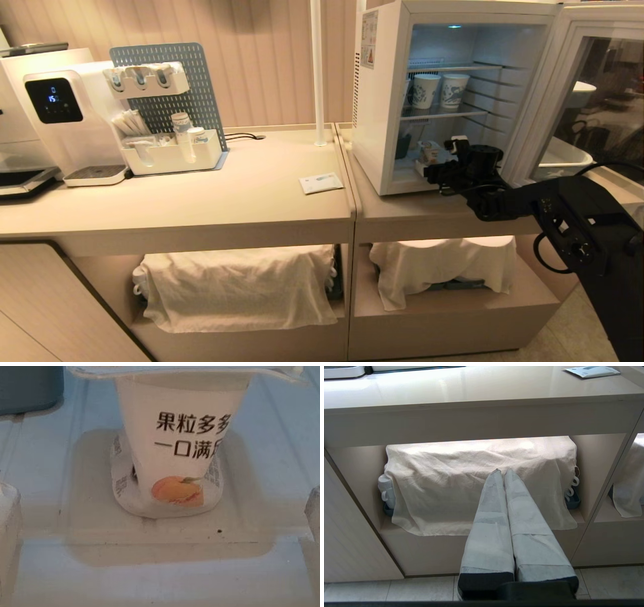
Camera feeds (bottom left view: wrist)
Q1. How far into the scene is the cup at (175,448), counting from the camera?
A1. 13.8 cm

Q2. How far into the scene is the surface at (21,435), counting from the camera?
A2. 20.0 cm

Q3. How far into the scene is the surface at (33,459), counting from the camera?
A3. 18.7 cm

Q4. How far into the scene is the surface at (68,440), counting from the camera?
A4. 19.8 cm

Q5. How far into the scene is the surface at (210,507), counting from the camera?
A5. 16.2 cm

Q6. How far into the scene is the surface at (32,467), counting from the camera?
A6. 18.3 cm

